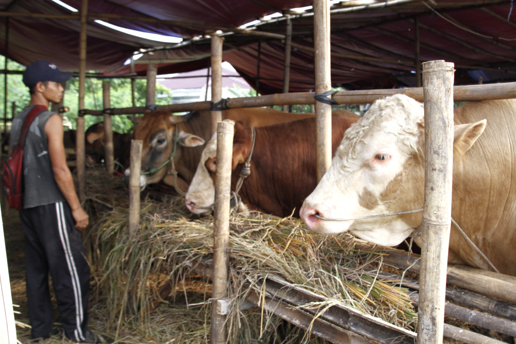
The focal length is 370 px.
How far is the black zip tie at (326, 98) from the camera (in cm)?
229.7
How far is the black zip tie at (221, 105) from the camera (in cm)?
322.1
